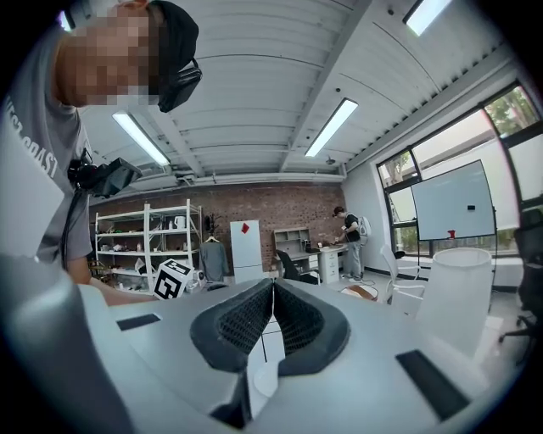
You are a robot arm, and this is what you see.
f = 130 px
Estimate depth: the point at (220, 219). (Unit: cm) 289.5
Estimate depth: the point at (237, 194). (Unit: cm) 305.0
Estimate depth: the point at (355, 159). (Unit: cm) 279.9
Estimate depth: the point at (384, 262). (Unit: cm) 232.3
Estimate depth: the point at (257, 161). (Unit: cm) 283.5
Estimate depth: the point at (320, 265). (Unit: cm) 272.0
